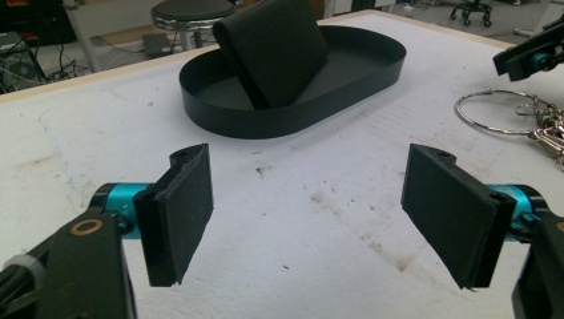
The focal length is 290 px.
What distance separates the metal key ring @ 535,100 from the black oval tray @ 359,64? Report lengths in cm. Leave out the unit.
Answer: 20
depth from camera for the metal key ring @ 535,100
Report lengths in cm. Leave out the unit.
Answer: 30
